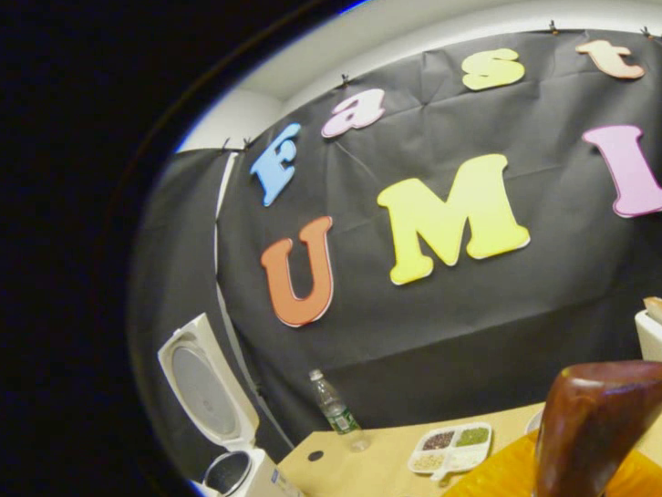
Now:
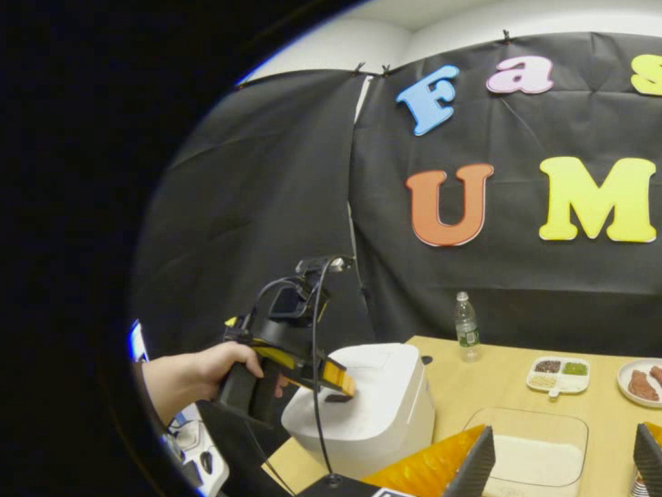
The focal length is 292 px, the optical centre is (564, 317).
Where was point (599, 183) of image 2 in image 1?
[444, 198]
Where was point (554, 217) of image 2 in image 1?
[403, 254]
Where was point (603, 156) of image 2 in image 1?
[443, 166]
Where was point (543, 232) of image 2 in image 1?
[395, 276]
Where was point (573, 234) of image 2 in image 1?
[429, 268]
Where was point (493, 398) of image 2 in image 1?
[375, 493]
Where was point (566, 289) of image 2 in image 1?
[442, 337]
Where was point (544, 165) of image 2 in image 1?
[381, 198]
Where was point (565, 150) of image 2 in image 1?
[401, 173]
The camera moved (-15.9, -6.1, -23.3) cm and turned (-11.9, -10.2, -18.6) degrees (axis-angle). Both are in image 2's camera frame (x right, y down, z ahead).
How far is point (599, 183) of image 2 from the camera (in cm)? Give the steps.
Same point in image 1: (444, 198)
Lens distortion: too large to triangulate
Depth by eye: about 80.4 cm
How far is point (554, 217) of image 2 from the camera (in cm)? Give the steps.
Same point in image 1: (403, 254)
Lens distortion: too large to triangulate
Depth by eye: about 85.9 cm
